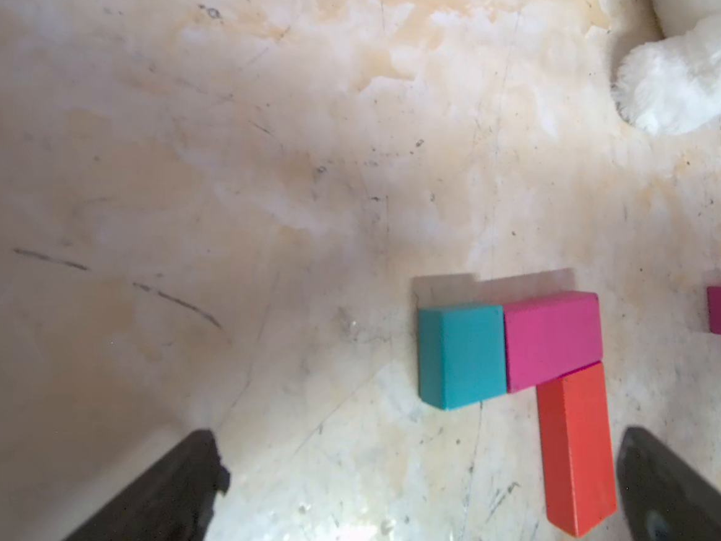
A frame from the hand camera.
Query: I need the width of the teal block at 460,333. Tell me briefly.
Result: Just about 31 millimetres.
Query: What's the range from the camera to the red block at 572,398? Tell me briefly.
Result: 172 millimetres, roughly.
